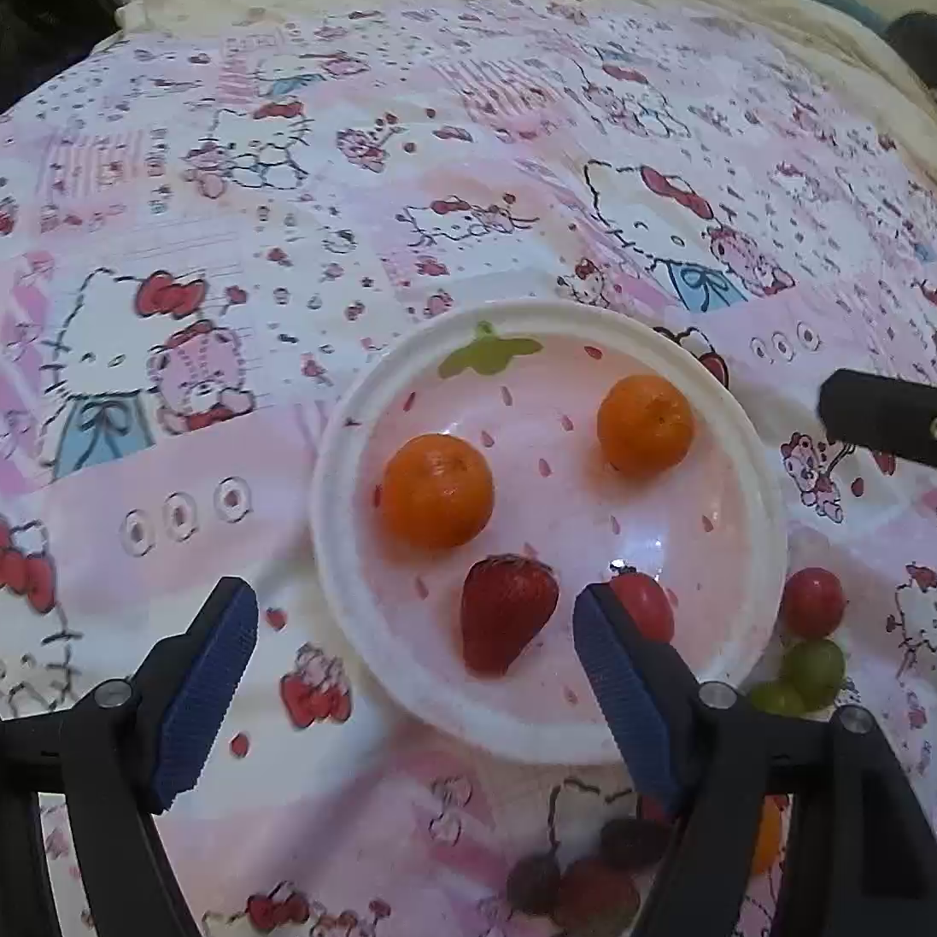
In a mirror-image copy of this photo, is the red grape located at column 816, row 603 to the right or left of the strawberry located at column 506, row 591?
left
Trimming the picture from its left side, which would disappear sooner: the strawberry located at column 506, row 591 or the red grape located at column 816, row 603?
the strawberry
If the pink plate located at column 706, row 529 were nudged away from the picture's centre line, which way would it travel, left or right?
right
